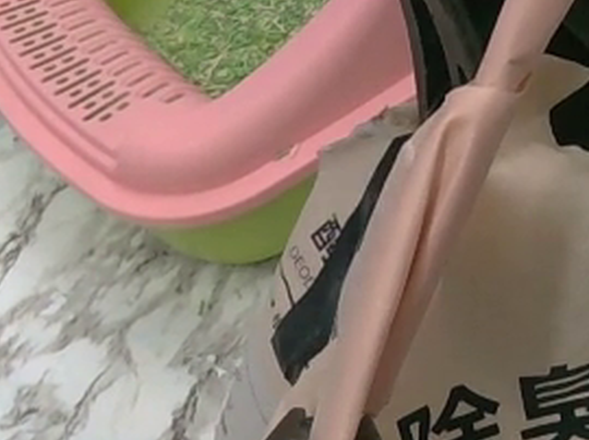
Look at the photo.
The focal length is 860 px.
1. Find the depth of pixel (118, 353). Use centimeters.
43.5
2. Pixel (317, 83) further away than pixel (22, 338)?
No.
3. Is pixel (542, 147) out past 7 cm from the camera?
Yes.
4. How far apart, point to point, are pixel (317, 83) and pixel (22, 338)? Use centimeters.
21.1
